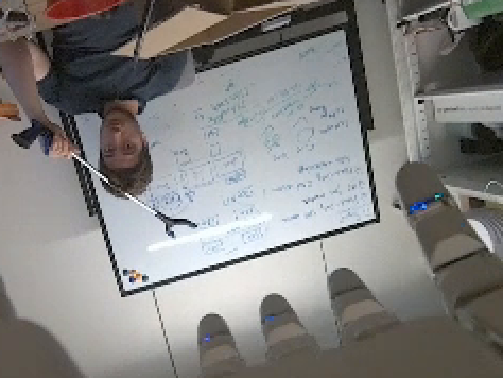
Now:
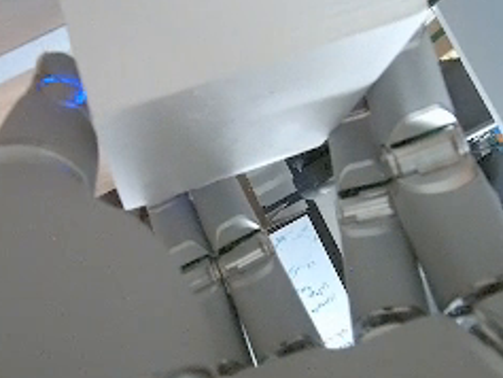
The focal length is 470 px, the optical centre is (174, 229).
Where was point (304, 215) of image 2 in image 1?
[340, 29]
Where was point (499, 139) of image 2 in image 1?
out of view
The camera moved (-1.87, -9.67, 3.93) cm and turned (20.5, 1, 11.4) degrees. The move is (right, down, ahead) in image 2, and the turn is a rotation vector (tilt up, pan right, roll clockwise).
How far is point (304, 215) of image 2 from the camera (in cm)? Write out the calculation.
Match in image 1: (340, 29)
Lens distortion: small, but non-square pixels can throw off triangulation
Depth ≈ 206.4 cm
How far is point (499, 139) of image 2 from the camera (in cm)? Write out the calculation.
Match in image 1: out of view, so can't triangulate
Depth ≈ 147.9 cm
